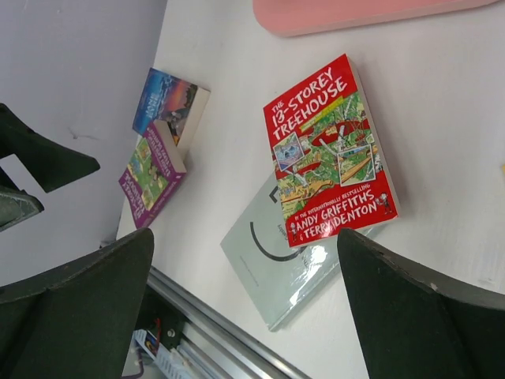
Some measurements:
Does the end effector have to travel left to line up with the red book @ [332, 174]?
no
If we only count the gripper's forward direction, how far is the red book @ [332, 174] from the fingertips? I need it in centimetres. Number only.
15.6
